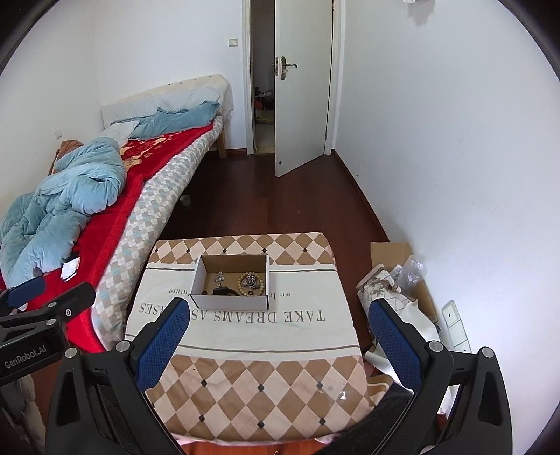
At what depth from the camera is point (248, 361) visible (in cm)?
40.8

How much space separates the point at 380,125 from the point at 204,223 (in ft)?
4.45

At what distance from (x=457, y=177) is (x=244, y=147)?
6.899ft

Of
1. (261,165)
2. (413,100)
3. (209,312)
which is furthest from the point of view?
(261,165)

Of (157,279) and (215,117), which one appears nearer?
(157,279)

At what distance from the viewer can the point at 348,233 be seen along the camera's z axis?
4.471 ft

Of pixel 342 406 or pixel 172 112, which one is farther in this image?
pixel 172 112

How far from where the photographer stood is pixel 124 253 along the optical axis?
60.2cm

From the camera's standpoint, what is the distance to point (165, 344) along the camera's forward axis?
0.08 meters

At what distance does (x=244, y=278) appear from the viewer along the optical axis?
22.26 inches

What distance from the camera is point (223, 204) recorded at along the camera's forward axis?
157.7 cm

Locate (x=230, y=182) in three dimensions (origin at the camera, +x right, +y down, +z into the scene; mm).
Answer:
(-418, -486, 1825)

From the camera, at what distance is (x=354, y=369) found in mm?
386

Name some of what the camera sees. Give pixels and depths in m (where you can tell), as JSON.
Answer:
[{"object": "small open cardboard box", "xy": [231, 301], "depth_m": 0.465}, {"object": "cloth-covered table", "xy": [245, 385], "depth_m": 0.368}, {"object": "wooden bead bracelet", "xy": [250, 282]}, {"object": "door", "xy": [303, 88], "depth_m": 1.492}, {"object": "silver chain", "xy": [219, 277]}]

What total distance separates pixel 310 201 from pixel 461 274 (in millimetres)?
1197

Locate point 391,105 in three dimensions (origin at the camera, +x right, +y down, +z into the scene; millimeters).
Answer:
(664, -775, 961)

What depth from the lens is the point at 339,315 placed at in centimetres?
49.0

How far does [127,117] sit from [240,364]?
2576mm
